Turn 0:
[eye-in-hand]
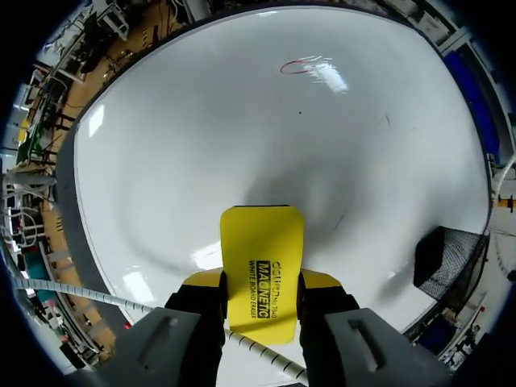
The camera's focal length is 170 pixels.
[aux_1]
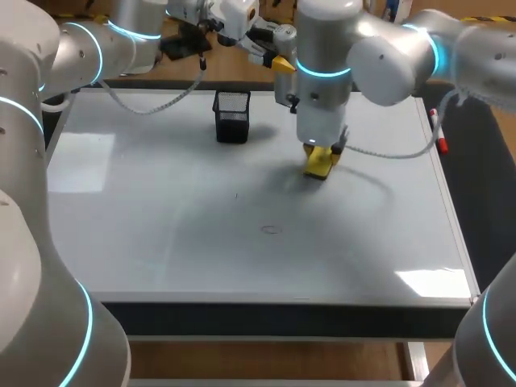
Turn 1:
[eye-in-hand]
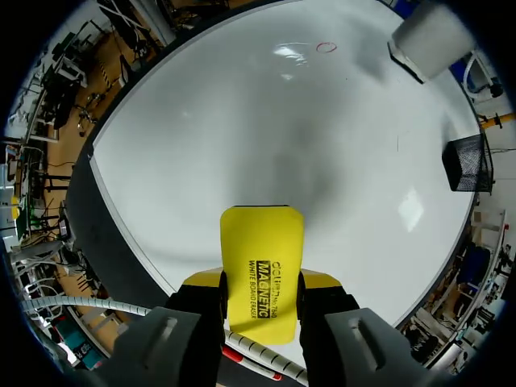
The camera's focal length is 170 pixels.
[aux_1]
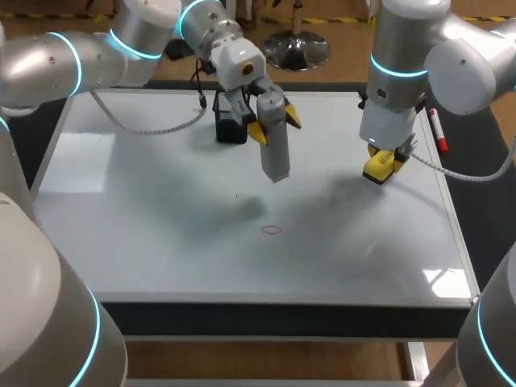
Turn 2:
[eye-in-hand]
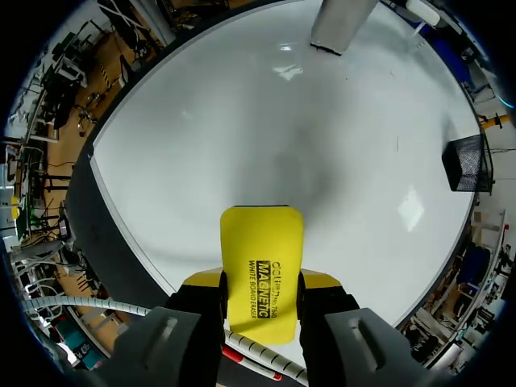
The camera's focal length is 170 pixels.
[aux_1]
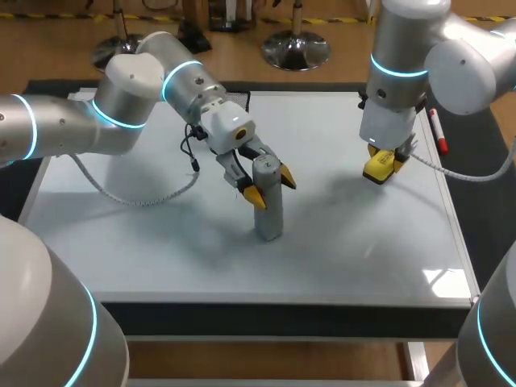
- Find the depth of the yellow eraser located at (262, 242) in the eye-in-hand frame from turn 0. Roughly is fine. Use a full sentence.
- The camera's distance to the yellow eraser located at (262, 242) in the eye-in-hand frame from turn 0 comes out to 9 cm.
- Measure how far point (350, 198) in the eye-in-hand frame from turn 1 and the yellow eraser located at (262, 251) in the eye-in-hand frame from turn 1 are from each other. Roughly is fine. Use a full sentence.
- distance from point (350, 198) in the eye-in-hand frame from turn 1 to the yellow eraser located at (262, 251) in the eye-in-hand frame from turn 1 is roughly 12 cm
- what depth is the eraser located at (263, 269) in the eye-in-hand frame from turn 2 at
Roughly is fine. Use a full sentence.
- The eraser located at (263, 269) in the eye-in-hand frame from turn 2 has a depth from the camera of 9 cm.
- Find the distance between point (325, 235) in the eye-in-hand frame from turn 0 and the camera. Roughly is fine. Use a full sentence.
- As far as I can tell, point (325, 235) in the eye-in-hand frame from turn 0 is 14 cm from the camera.
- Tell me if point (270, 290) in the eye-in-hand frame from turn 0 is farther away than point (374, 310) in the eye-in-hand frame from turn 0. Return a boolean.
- False
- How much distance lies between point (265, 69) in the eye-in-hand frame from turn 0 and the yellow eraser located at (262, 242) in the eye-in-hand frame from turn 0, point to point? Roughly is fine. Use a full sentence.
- The Euclidean distance from point (265, 69) in the eye-in-hand frame from turn 0 to the yellow eraser located at (262, 242) in the eye-in-hand frame from turn 0 measures 17 cm.
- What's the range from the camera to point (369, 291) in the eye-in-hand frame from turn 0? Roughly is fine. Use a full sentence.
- The z-distance from the camera to point (369, 291) in the eye-in-hand frame from turn 0 is 14 cm.
